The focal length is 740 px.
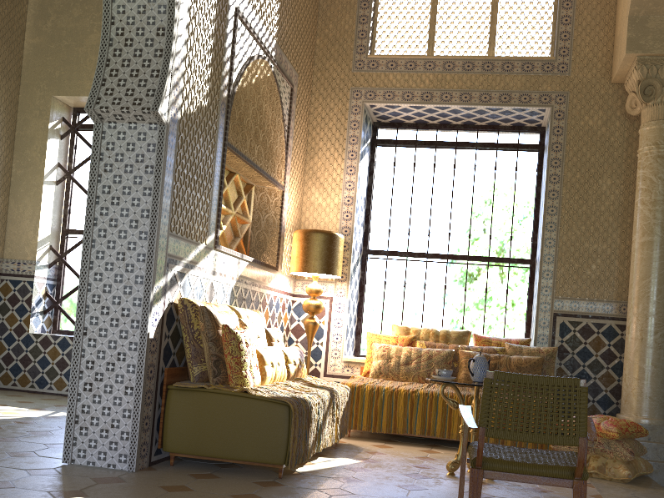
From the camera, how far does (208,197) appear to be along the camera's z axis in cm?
788

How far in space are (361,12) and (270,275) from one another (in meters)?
4.55

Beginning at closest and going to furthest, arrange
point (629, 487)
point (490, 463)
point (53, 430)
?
point (490, 463) < point (629, 487) < point (53, 430)

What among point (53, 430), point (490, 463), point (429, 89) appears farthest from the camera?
point (429, 89)

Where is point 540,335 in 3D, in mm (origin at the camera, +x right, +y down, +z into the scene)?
(3051, 1265, 10640)

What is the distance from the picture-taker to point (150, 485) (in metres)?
5.91

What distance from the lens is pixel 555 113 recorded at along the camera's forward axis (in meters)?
11.0

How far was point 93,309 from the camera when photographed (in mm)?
6669

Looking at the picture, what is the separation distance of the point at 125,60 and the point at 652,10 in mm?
6860

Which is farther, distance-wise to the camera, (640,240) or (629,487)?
(640,240)

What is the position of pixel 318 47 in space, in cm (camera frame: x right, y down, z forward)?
(-21, -314, 1193)

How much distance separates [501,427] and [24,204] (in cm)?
1042

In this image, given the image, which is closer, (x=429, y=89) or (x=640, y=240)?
(x=640, y=240)

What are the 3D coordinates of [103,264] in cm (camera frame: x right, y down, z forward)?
(-206, 15, 671)

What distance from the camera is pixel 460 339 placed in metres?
10.6

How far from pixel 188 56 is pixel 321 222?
15.4 feet

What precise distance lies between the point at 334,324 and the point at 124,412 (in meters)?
5.16

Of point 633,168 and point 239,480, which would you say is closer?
point 239,480

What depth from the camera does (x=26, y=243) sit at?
493 inches

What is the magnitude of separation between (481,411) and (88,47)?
10.6 metres

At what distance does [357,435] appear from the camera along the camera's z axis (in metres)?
9.97

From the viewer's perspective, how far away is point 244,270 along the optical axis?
9.11 m

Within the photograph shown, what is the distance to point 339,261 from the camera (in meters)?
10.5
